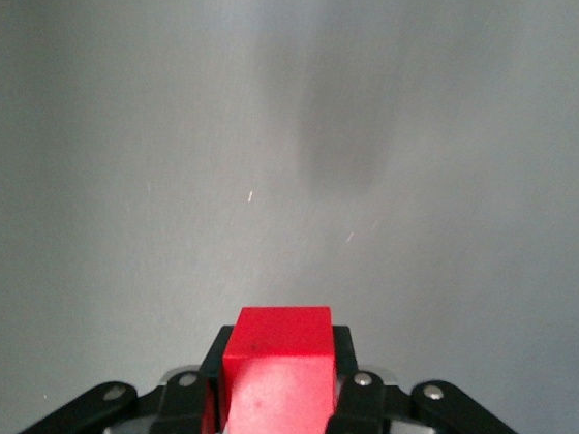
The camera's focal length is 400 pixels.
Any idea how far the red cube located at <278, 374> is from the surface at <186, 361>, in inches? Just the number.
7.5
